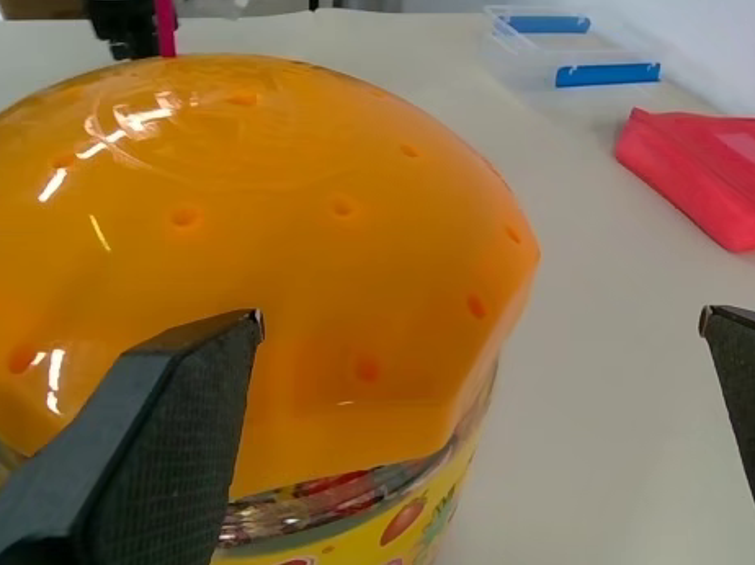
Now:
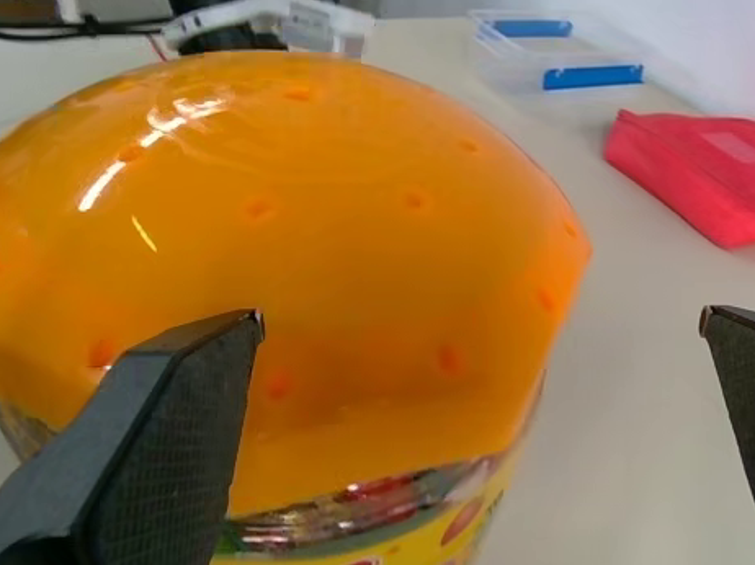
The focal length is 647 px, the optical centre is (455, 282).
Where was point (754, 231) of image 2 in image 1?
out of view
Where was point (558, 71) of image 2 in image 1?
[571, 68]
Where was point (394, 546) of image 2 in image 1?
[328, 545]
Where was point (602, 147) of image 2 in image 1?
[613, 146]
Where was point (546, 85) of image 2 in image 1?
[559, 83]
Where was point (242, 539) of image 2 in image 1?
hidden
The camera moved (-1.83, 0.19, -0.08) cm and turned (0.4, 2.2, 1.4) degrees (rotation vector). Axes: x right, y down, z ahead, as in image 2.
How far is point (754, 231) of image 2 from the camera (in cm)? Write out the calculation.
Match in image 1: out of view, so can't triangulate
Depth: about 50.4 cm
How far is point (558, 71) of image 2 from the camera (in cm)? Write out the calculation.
Match in image 1: (571, 68)
Lens distortion: small
Corrected for the turn = (571, 68) rotated by (-0.4, -2.2, -1.4) degrees = (540, 72)
Disparity in x = 540 - 558 = -18 px
Pixels from centre = 540 - 455 = 85 px
Depth = (focal length * move right - pixels from centre * move ahead) / disparity = (647 * (-1.83) - 85 * (-0.08)) / (-18) = (-1184.01 - (-6.8)) / (-18) = -1177.21 / (-18) = 65.4 cm
